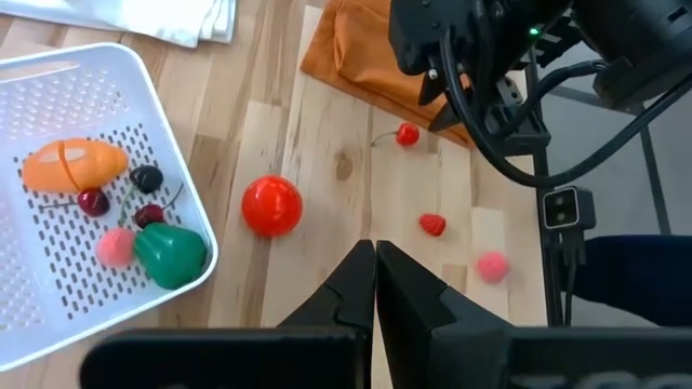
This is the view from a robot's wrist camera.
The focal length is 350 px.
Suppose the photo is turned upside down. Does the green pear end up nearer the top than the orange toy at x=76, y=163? yes
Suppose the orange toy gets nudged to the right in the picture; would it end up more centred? yes
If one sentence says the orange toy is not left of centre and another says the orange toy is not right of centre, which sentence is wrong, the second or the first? the first
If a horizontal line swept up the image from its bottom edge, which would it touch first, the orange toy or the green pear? the green pear
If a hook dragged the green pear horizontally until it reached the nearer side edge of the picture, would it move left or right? left
